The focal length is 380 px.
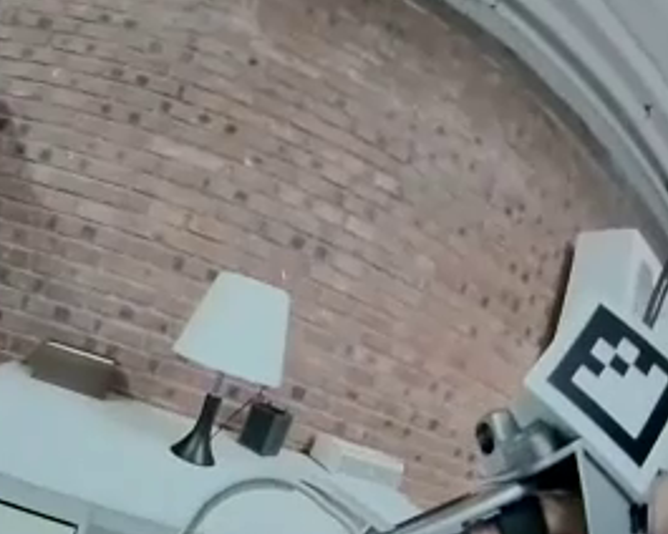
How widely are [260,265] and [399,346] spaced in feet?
1.757

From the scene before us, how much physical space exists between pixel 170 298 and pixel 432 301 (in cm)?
87.1

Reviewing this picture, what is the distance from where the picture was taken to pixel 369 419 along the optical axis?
124.8 cm

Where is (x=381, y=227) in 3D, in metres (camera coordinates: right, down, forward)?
(0.150, -0.123, 1.327)

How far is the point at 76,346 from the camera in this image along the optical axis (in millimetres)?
852

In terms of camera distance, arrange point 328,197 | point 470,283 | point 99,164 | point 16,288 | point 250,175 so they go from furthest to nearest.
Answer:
point 470,283
point 328,197
point 250,175
point 99,164
point 16,288

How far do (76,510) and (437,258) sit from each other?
1313mm

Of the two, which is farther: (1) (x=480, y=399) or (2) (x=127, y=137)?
(1) (x=480, y=399)

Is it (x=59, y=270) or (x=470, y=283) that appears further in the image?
(x=470, y=283)

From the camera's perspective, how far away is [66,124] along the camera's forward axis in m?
0.921

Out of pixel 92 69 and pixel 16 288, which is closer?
pixel 16 288

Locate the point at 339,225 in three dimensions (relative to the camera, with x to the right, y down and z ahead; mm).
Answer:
(16, -125, 1255)

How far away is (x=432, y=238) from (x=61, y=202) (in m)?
1.161

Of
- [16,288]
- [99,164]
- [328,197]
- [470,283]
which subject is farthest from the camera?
[470,283]

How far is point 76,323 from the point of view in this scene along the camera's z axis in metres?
0.861

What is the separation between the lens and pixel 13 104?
85.8 cm

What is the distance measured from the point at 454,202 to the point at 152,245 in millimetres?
1039

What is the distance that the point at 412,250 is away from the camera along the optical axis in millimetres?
1374

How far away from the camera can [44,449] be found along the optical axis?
39.3 cm

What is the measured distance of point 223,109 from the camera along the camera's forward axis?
1.130 metres

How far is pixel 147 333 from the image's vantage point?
949mm

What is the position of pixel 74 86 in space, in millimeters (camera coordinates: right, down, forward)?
(-660, -574, 944)

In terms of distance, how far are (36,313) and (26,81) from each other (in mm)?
694
